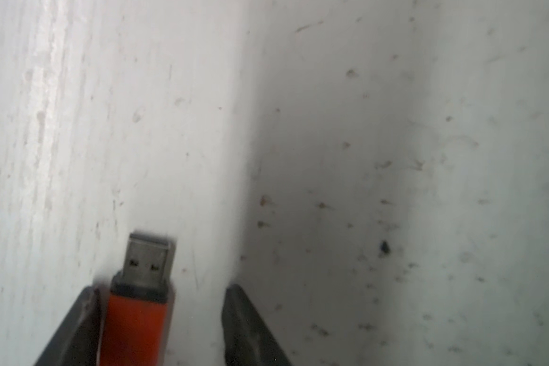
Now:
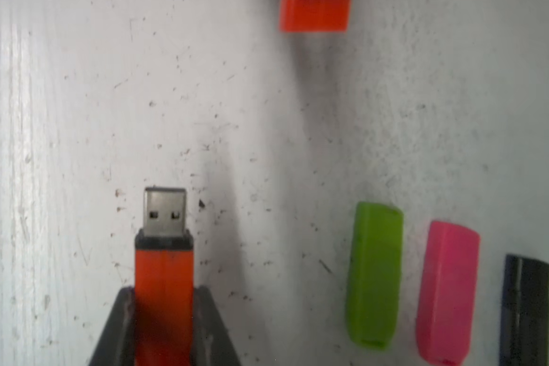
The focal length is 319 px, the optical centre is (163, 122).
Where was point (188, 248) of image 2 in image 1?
moved
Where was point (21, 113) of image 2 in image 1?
[136, 38]
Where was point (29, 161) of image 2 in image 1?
[137, 120]
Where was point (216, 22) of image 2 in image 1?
out of view
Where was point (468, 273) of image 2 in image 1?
out of view
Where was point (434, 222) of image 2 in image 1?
out of view
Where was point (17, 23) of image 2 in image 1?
out of view
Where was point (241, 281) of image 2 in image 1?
[408, 363]
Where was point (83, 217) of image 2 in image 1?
[204, 223]
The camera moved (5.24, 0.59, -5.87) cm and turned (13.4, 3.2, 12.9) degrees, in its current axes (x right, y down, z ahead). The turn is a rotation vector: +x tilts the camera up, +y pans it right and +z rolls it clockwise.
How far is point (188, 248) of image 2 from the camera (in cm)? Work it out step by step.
In image 1: it moved, so can't triangulate
Estimated depth ~ 9.2 cm
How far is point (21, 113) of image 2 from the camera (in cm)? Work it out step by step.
In image 1: (136, 38)
Lens distortion: small
Without the rotation = (136, 38) rotated by (-13.4, -3.2, -12.9) degrees = (110, 123)
Disparity in x = 110 - 21 = 89 px
Pixels from centre = 110 - 163 = -53 px
Depth = (focal length * move right - pixels from centre * move ahead) / disparity = (319 * 5.24 - (-53) * (-5.87)) / 89 = (1671.56 - 311.11) / 89 = 1360.45 / 89 = 15.3 cm
